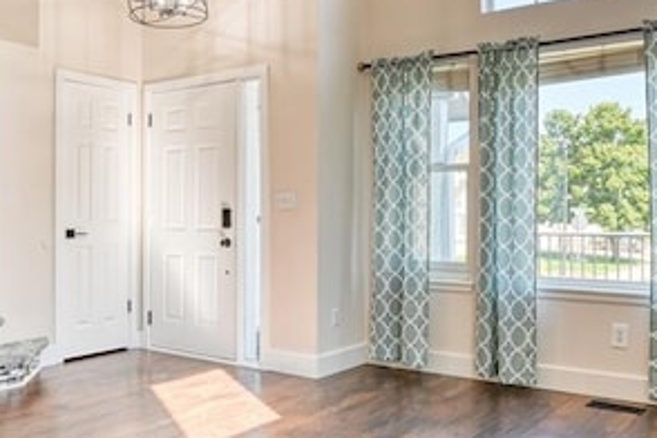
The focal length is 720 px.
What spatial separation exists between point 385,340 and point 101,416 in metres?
2.15

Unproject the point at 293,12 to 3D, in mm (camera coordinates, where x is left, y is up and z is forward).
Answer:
(251, 1470, 5135)

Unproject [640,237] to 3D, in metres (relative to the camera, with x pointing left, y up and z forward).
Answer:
(-1.91, -0.11, 4.53)

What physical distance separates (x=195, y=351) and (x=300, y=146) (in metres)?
1.84

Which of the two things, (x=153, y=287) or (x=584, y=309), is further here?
(x=153, y=287)

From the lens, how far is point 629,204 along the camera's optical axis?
4574 millimetres

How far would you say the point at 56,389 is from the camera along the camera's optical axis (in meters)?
4.58

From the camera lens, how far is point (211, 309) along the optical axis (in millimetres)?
5561

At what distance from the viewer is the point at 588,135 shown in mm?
4718

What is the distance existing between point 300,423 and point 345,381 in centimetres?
101

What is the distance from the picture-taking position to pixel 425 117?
16.8ft

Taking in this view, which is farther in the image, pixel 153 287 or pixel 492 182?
pixel 153 287

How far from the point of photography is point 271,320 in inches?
207

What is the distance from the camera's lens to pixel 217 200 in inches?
217

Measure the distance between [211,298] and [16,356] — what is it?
150 cm

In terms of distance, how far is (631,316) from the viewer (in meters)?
4.51

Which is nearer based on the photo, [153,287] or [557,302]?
[557,302]

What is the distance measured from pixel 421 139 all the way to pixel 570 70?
107 cm

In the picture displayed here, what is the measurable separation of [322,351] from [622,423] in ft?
6.41

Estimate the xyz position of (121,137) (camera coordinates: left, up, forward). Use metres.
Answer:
(1.70, 0.67, 5.86)

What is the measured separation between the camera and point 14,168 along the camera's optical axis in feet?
16.6
